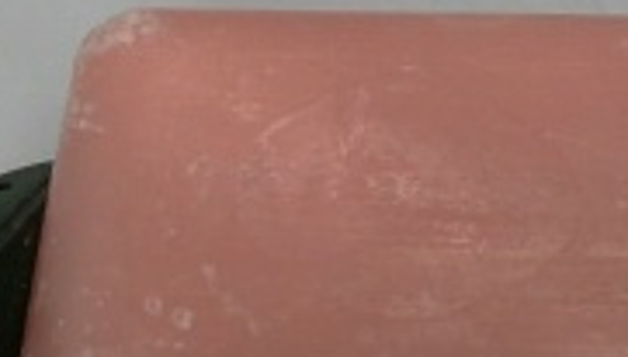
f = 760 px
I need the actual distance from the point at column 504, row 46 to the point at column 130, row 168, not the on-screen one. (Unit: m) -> The distance from the point at column 504, row 46 to the point at column 130, row 168 is 0.040 m.
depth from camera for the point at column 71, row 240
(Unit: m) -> The range from the camera to the point at column 71, row 240 is 0.072 m.
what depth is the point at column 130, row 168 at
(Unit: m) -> From the viewpoint of this photo, the point at column 130, row 168 is 0.074 m away.
